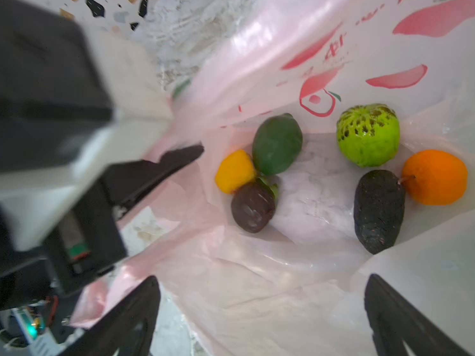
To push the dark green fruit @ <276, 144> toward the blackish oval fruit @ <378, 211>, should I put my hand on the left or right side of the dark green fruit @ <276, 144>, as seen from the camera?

left

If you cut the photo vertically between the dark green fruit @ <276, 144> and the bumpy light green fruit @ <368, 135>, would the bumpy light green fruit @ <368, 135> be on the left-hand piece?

no

